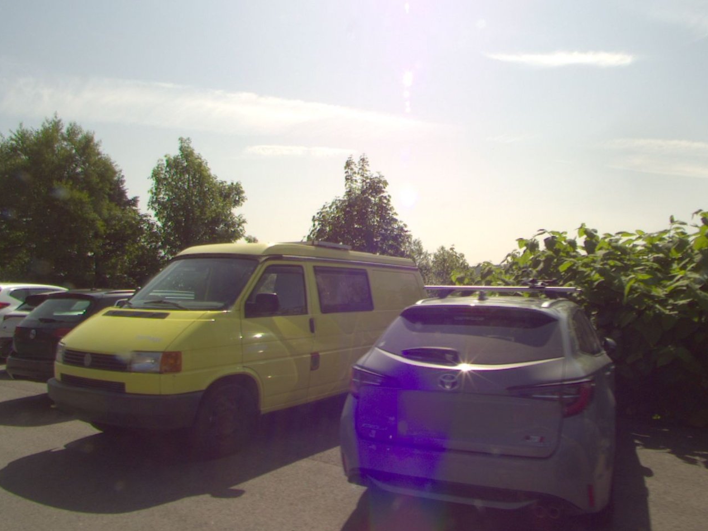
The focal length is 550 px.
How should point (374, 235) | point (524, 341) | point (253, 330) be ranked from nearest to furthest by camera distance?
point (524, 341), point (253, 330), point (374, 235)

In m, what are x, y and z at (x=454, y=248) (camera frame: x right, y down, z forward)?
(3.47, -0.55, 18.74)

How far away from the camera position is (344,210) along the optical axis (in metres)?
15.2

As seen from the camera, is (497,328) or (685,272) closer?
(497,328)

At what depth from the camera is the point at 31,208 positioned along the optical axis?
23816 mm

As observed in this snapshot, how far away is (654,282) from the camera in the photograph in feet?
21.0

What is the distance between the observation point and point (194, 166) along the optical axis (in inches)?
1047

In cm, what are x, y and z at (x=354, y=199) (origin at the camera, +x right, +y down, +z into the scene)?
(4, -174, 1514)

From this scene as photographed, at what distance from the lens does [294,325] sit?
5718mm

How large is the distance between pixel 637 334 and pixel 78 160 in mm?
24649

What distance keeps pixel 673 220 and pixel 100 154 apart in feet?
82.2

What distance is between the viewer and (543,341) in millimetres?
3203

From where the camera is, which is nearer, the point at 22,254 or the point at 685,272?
the point at 685,272

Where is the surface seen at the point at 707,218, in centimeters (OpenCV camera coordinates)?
(460, -60, 680)

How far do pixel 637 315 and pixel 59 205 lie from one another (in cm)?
2357

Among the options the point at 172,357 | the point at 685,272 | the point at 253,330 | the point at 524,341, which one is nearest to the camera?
the point at 524,341

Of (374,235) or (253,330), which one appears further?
(374,235)

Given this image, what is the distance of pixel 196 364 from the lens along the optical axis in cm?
472

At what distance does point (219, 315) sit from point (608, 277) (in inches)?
217

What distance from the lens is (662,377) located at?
641 cm

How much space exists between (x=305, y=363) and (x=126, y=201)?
25110mm

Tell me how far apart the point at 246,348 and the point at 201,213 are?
76.0 ft

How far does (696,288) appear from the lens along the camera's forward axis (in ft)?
19.8
